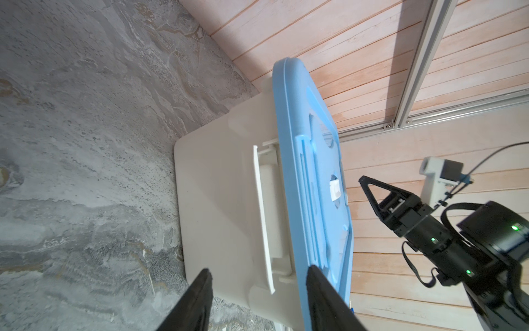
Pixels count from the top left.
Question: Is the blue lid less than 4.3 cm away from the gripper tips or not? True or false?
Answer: false

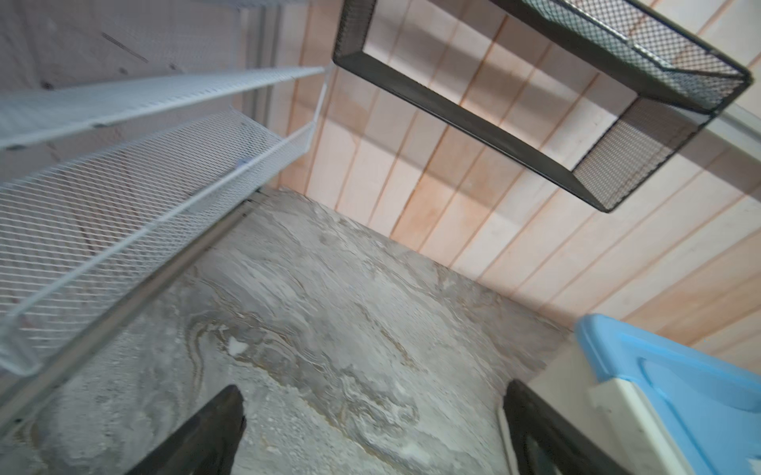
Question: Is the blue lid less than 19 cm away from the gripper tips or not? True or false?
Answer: false

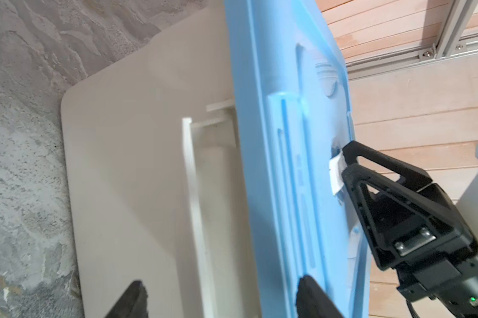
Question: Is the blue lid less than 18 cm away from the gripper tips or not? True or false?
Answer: true

